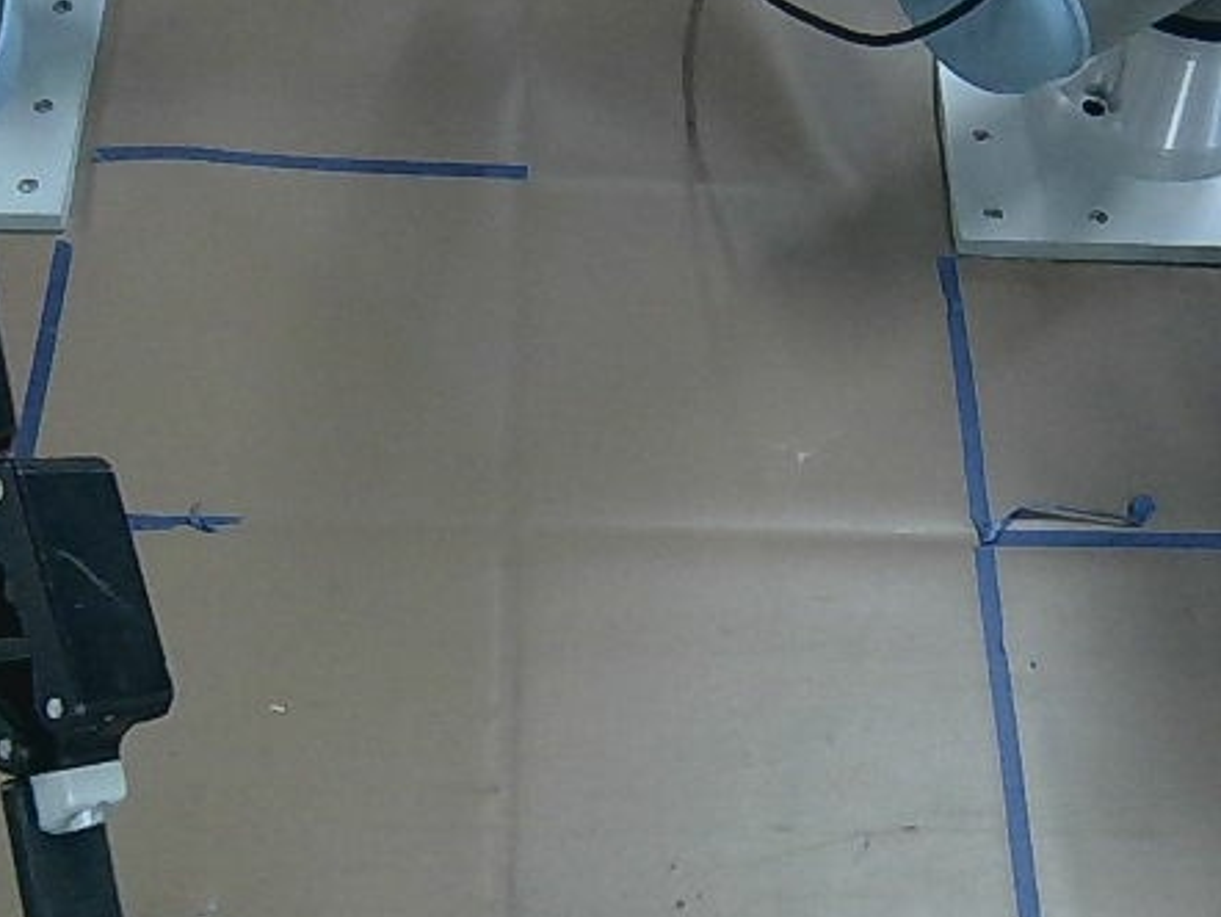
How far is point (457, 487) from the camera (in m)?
0.988
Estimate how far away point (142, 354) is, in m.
1.017
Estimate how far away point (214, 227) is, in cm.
105.4
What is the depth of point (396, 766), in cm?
90.5
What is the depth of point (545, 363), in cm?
102.7
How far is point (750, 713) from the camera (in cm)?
92.4
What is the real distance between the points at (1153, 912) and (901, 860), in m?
0.117
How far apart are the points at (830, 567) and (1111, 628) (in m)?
0.143
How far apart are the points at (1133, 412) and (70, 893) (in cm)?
75.1
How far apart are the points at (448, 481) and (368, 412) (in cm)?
5.8
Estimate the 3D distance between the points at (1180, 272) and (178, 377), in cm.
55.6
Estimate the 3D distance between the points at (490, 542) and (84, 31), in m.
0.426
